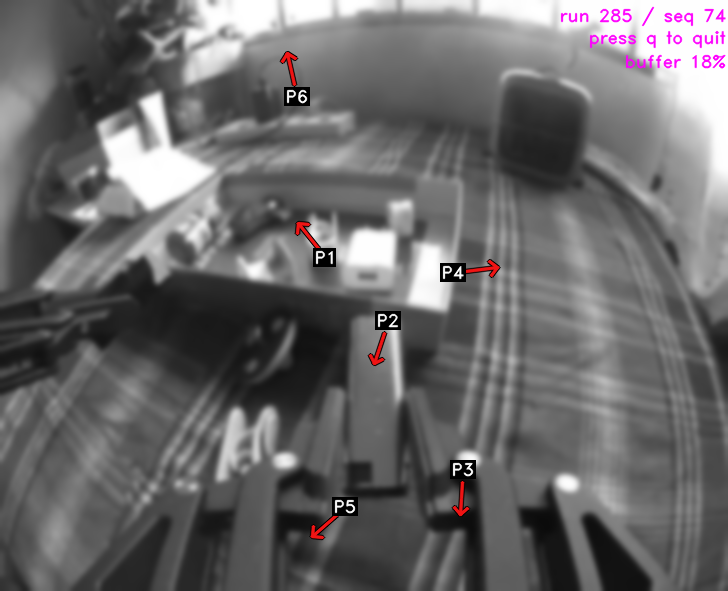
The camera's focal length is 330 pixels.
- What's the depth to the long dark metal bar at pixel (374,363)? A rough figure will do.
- Looks like 5 inches.
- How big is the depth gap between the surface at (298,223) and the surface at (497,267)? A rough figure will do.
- 2 inches farther.
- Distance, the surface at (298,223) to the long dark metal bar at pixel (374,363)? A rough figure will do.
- Approximately 8 inches.
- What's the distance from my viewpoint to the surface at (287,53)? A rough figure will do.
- It's about 22 inches away.
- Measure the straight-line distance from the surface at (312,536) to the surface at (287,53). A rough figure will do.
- Roughly 31 inches in a straight line.
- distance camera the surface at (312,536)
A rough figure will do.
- Roughly 4 inches from the viewpoint.
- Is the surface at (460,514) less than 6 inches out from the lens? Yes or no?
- Yes.
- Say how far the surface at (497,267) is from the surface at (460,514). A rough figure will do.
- Straight line: 8 inches.
